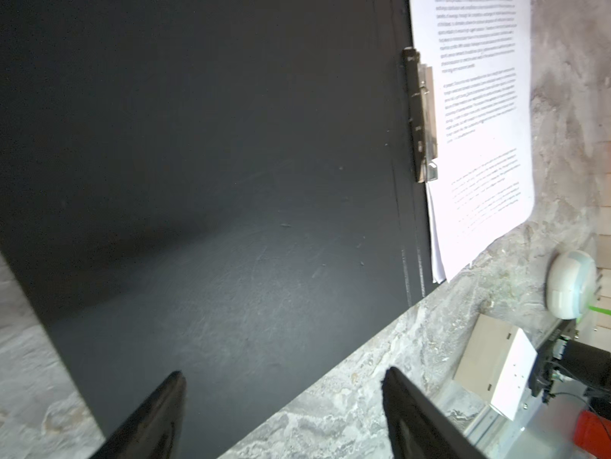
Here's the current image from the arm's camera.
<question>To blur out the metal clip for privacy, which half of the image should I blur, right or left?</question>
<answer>right</answer>
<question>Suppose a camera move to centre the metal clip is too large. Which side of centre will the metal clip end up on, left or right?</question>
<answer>left</answer>
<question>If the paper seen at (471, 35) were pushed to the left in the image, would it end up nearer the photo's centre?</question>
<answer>yes</answer>
